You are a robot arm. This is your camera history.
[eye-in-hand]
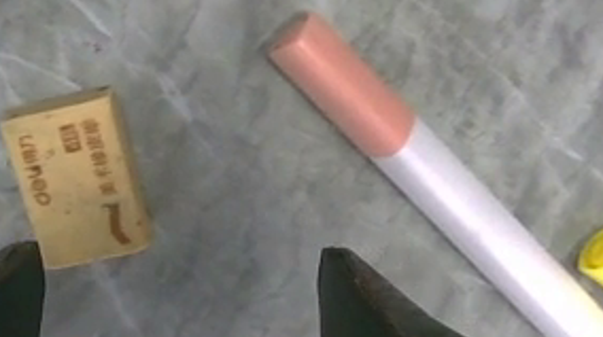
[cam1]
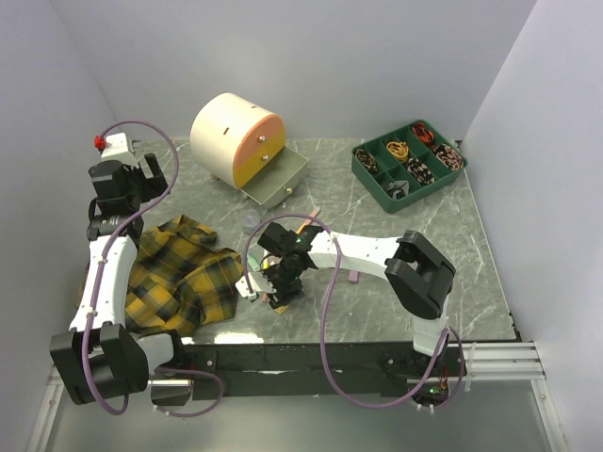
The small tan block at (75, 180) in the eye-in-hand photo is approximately 23 millimetres in width.
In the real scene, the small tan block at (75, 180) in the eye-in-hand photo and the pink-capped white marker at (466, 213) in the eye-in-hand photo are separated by 80 millimetres, point to point.
